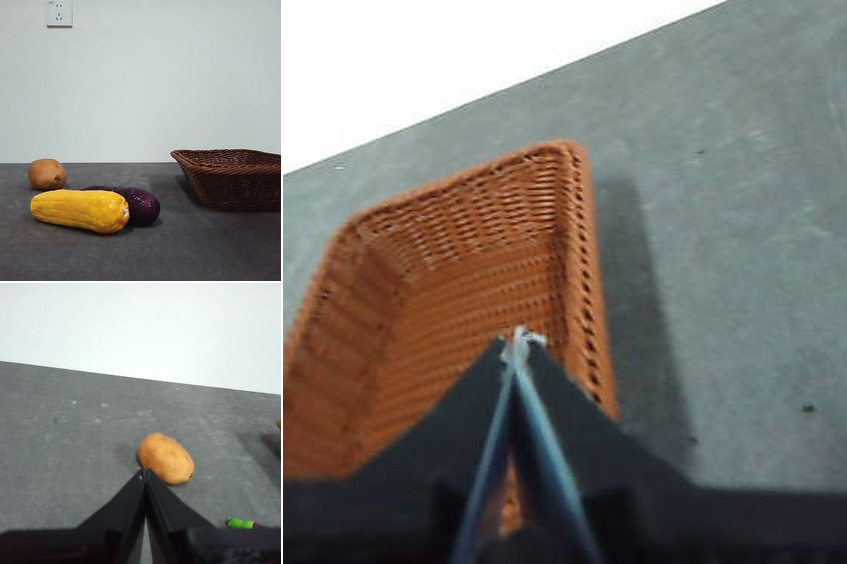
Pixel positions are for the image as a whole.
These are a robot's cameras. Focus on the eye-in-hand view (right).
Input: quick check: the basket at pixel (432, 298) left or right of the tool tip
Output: Left.
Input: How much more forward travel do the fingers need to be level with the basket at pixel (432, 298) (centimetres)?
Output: About 31.0 centimetres.
